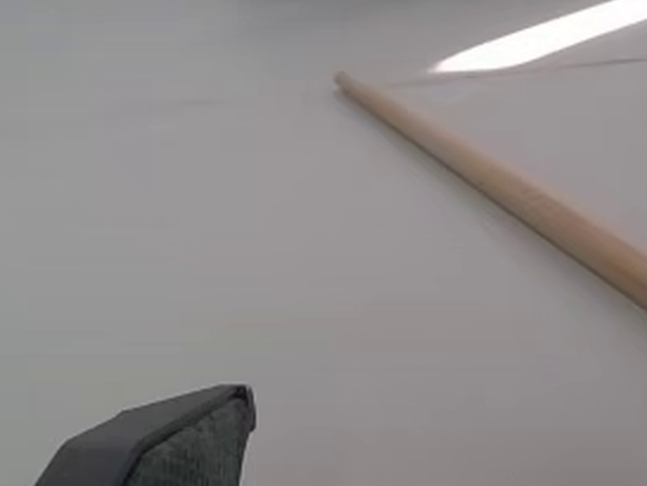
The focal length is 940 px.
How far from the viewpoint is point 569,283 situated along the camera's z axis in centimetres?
17.2

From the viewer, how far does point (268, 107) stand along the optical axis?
284 millimetres

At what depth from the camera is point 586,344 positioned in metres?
0.153

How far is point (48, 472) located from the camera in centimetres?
7.5

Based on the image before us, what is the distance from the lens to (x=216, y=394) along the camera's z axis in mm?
96

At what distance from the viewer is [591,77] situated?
0.271 metres

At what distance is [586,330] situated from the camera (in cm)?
15.6

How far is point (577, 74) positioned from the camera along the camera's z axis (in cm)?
27.5
